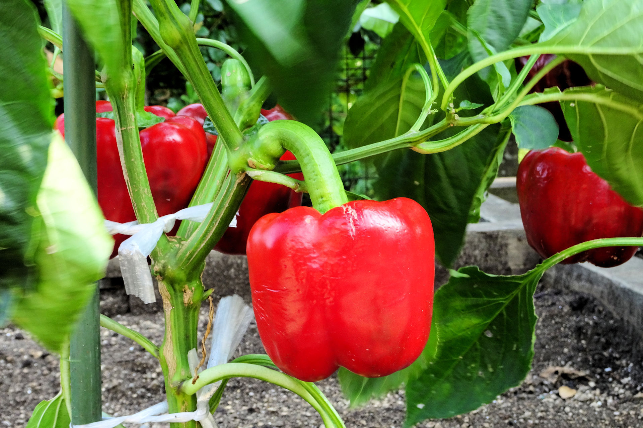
[request] Would a ruler show the dark red bell pepper located at <343, 287> as wider than 10 centimetres? Reply YES or NO.
[reply] NO.
[request] Compute the depth of the curved green stem located at <520, 53> in camera coordinates. Round it. Spell it out.
[reply] Forty-two centimetres.
